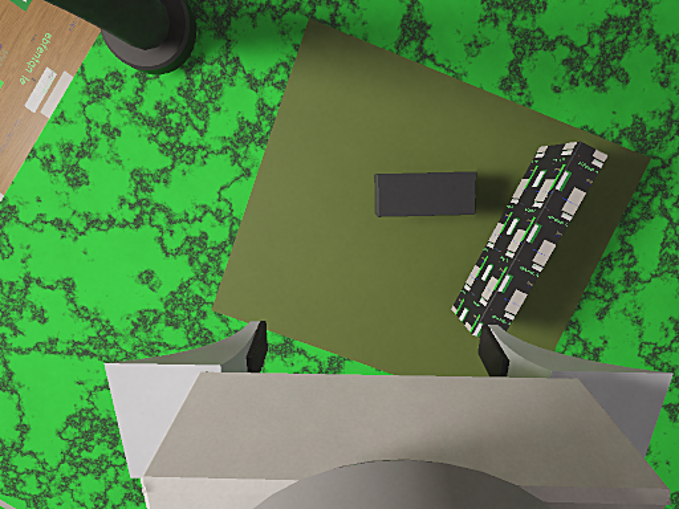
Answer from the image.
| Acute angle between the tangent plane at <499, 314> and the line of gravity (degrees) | 90 |
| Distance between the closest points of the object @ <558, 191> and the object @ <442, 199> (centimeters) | 4.0 |
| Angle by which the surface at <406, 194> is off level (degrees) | 0 |
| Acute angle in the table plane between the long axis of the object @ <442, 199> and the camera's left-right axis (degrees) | 1 |
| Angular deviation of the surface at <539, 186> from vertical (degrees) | 0 |
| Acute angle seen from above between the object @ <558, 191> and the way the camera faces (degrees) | 25 |
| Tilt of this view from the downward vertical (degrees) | 11 |
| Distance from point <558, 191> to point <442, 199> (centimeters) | 10.5 |
